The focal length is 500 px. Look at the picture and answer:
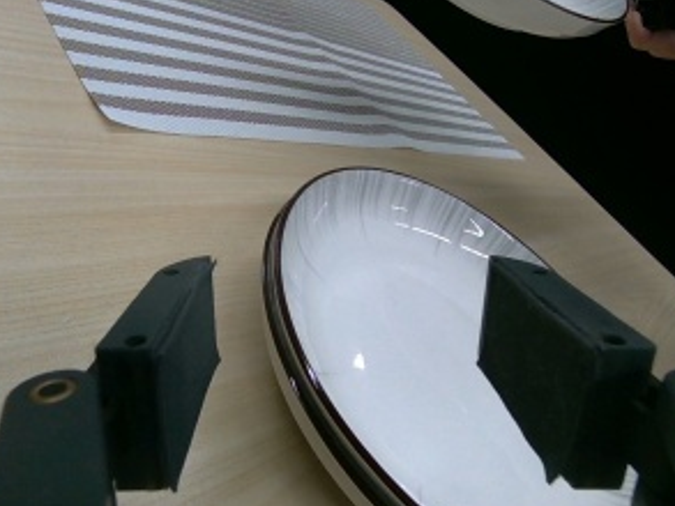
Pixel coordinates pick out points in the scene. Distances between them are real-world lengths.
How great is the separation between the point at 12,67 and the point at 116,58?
56mm

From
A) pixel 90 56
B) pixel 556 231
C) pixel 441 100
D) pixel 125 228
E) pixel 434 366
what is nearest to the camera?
pixel 125 228

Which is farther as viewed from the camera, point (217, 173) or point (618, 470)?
point (217, 173)

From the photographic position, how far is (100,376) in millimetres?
66

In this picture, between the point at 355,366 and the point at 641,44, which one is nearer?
the point at 355,366

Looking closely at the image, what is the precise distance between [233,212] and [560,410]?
0.168 metres

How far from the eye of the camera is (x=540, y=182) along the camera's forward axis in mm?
507

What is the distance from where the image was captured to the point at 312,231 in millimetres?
203

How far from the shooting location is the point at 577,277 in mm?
391

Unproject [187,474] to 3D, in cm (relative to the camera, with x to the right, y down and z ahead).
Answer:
(-4.1, 6.1, 13.4)

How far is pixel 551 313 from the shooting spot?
83mm

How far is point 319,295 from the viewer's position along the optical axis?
202 millimetres

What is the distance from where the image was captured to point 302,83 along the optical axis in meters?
0.355

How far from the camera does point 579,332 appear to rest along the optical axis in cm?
7.6

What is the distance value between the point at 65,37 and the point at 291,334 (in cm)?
20.4

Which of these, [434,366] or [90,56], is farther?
[90,56]

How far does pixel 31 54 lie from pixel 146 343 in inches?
8.36

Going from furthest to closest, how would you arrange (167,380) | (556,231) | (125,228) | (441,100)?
(441,100) → (556,231) → (125,228) → (167,380)

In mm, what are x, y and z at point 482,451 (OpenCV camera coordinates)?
(56, 78, 197)

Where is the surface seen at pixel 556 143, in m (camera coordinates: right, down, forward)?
(0.312, -0.156, 0.732)

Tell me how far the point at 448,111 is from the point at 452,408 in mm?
365

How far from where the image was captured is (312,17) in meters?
0.478

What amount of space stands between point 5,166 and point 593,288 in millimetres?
387
